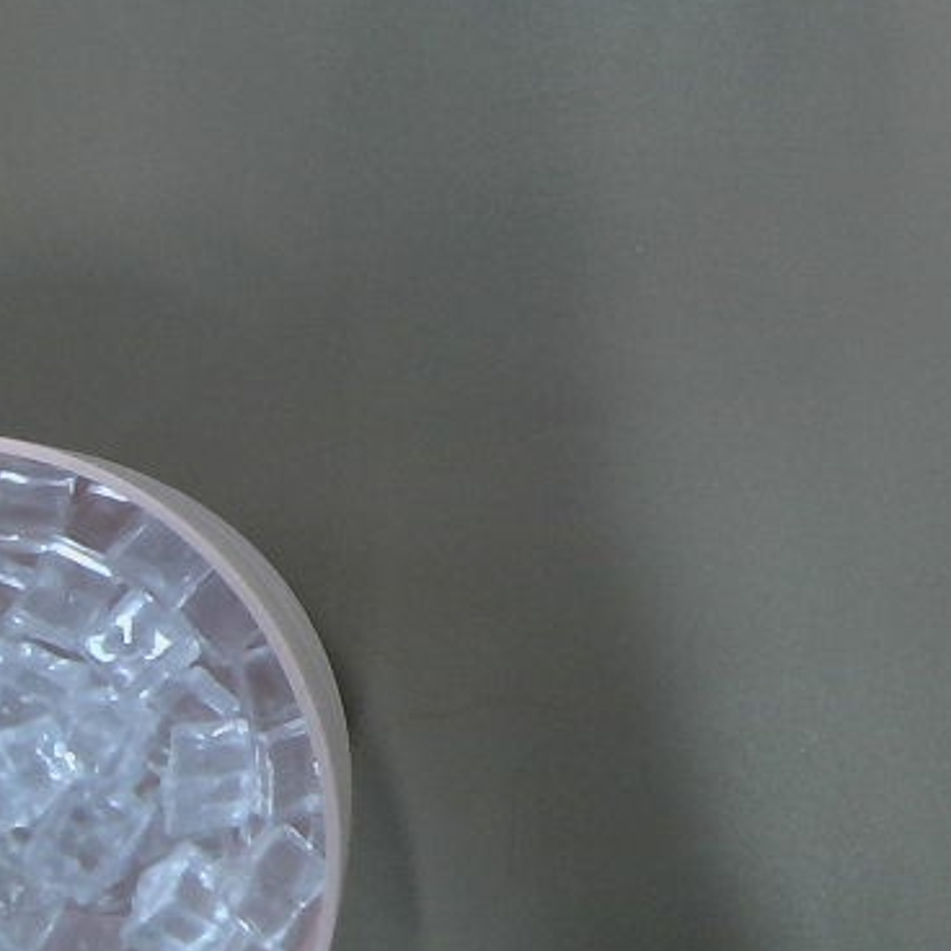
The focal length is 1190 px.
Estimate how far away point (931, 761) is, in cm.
37.0
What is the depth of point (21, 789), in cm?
32.1
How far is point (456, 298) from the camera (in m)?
0.384
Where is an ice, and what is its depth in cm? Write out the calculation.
Location: (208, 784)
Edge pixels: (202, 724), (217, 829)
Apparent size = sqrt((217 - 202)**2 + (829 - 724)**2) = 106 px
Physical size ~ 2.9 cm
Distance from the camera = focal length * physical size / apparent size = 1190 * 2.9 / 106 = 32.6 cm
